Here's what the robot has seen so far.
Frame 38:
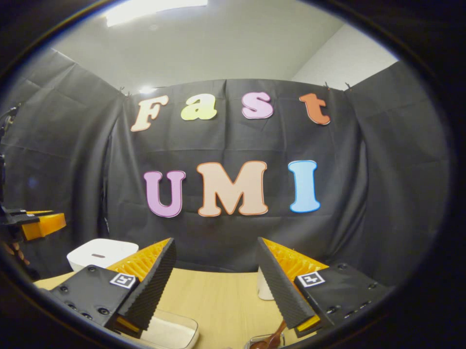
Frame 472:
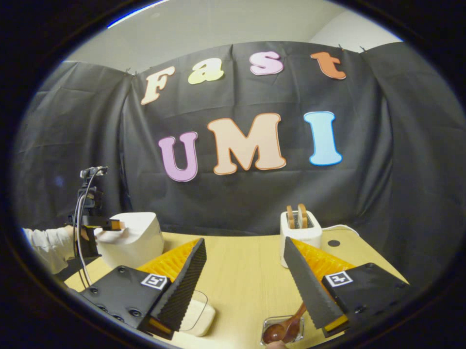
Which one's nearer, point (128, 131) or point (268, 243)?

Point (268, 243)

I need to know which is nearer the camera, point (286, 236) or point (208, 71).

Point (286, 236)

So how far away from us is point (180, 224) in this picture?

83.9 centimeters

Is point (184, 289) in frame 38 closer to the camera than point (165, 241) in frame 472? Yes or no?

Yes

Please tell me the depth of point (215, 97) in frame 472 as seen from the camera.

73.6 centimeters

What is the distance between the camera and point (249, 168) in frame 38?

79.8 centimeters

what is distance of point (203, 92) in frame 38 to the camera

92.8 centimeters

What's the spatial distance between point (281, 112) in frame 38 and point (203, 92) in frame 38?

54.2 centimeters

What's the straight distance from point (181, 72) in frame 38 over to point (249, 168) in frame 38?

128.0 centimeters

